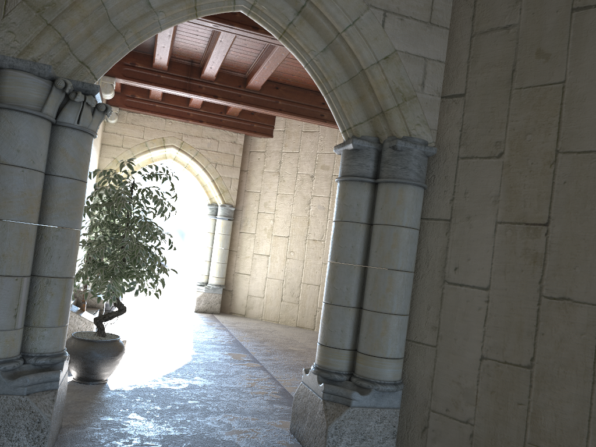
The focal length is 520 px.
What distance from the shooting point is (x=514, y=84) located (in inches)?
102

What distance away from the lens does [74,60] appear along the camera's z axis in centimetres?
239

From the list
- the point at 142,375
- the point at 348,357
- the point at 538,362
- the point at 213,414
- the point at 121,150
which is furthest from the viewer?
the point at 121,150

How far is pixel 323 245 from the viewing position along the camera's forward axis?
25.6 ft

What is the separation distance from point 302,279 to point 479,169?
5397mm

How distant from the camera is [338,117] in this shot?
2.87m

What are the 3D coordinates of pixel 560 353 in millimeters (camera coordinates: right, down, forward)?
(1183, 479, 2327)

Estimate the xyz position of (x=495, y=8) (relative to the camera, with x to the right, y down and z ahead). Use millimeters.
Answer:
(1037, -1258, 2714)

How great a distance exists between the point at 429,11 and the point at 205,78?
4244mm

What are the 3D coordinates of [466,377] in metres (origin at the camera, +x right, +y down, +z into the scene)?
(0.85, 0.66, 2.62)

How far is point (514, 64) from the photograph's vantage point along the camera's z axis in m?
2.61

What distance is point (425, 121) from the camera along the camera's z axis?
2.78 meters

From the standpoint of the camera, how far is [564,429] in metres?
2.28

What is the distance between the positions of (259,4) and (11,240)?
5.43 feet

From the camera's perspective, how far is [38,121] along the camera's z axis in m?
2.22

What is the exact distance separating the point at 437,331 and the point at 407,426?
556 millimetres

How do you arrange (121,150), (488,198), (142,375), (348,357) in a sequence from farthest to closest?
(121,150) > (142,375) > (348,357) > (488,198)

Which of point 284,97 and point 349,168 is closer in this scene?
point 349,168

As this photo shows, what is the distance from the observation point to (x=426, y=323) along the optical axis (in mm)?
2798

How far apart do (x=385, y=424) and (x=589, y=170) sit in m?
1.58

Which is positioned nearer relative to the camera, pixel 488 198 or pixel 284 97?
pixel 488 198

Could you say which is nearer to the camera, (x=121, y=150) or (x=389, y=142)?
(x=389, y=142)

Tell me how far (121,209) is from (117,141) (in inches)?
186
